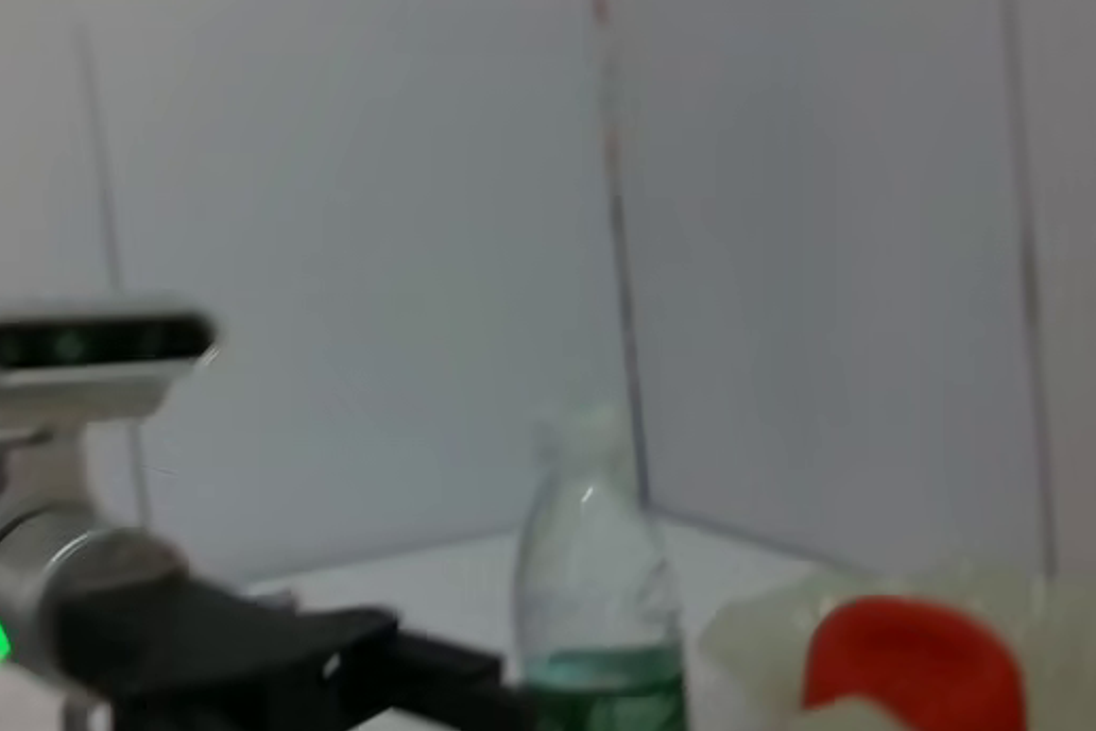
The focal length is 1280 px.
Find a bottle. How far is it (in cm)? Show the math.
Pixel: (593, 593)
Endpoints: (516, 633), (677, 618)
Size in pixels = √((677 − 516)² + (633 − 618)²) = 162 px
Actual size ≈ 5.6 cm
Depth = focal length × actual size ÷ size in pixels = 1280 × 5.6 ÷ 162 = 44.2 cm
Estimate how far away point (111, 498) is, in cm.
90.0
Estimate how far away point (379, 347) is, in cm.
96.8
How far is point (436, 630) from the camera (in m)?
0.787
